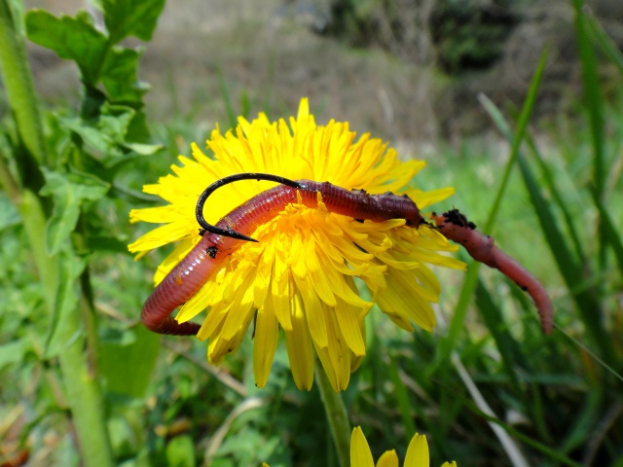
grip width for the curved metal hook (mm) = 9
required jaw opening for the yellow flower head near (x=301, y=245) (mm) = 39
